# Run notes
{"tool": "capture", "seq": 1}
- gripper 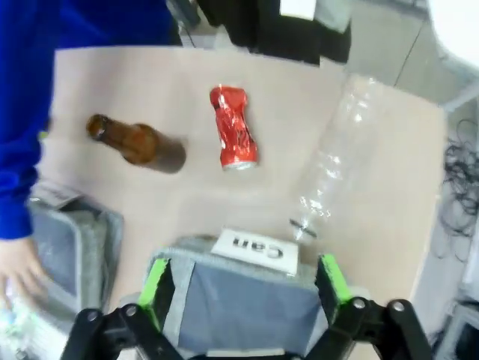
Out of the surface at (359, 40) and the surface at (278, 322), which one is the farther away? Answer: the surface at (359, 40)
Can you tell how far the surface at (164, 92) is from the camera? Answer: ~431 mm
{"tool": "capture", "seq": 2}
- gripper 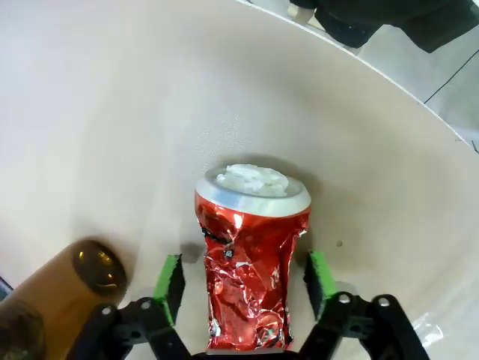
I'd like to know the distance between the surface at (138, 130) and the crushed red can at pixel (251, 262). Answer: ~96 mm
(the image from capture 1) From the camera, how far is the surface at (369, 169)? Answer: ~372 mm
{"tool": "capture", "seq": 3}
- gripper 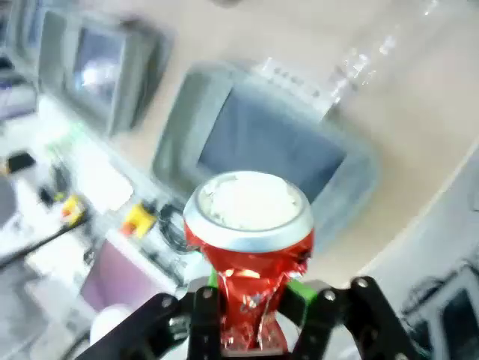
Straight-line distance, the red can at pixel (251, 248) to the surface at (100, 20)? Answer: ~432 mm
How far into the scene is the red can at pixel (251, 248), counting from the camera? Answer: ~99 mm
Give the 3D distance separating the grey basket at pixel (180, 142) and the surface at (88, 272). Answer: ~750 mm
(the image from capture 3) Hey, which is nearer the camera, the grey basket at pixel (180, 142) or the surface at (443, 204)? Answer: the grey basket at pixel (180, 142)
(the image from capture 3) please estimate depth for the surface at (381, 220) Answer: ~383 mm
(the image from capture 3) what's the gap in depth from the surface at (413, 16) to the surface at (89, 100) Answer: ~254 mm
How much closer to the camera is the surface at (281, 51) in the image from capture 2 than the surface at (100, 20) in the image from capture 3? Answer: 205 mm
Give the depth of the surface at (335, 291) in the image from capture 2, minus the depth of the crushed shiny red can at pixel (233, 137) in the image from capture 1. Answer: -263 mm
